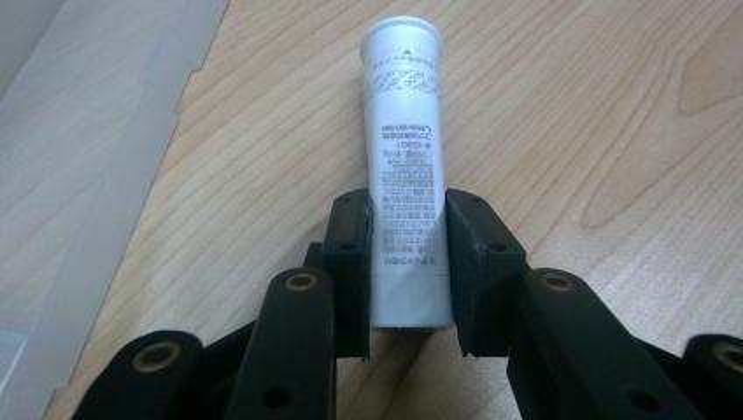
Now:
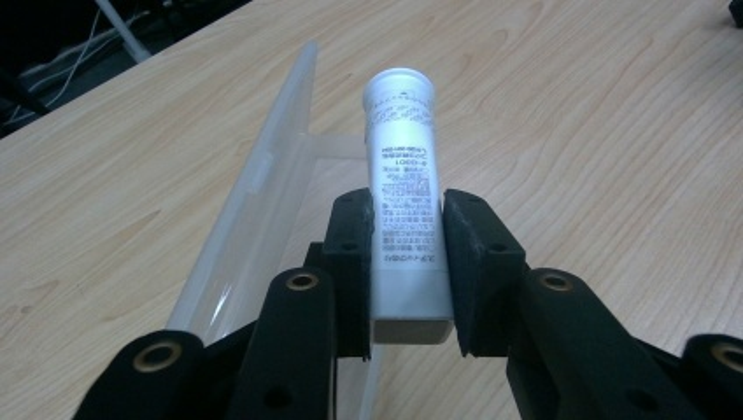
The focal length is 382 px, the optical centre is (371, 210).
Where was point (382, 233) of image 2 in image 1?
moved
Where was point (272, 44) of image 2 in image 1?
out of view
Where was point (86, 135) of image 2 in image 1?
out of view
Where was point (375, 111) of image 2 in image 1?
moved
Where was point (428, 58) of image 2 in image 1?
out of view
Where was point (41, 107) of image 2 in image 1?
out of view
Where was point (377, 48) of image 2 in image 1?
out of view
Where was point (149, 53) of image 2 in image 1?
out of view
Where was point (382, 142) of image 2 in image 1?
moved
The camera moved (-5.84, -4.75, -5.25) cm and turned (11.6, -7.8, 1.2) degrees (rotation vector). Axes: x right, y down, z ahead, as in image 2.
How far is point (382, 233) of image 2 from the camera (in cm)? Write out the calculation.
In image 1: it moved, so can't triangulate
Estimated depth: about 9.8 cm
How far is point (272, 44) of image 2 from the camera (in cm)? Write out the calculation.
In image 1: out of view, so can't triangulate
Estimated depth: about 34.7 cm
